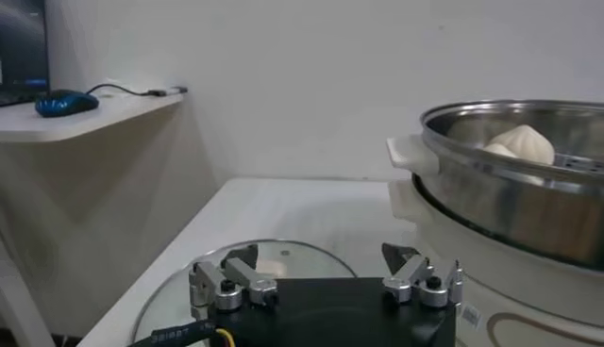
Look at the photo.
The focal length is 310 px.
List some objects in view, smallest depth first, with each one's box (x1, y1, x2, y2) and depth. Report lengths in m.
1. metal steamer basket: [388, 100, 604, 271]; 0.221 m
2. white electric steamer pot: [387, 101, 604, 347]; 0.238 m
3. white steamed bun: [483, 143, 518, 158]; 0.369 m
4. blue computer mouse: [35, 90, 99, 118]; 0.478 m
5. black usb cable: [86, 83, 188, 97]; 0.677 m

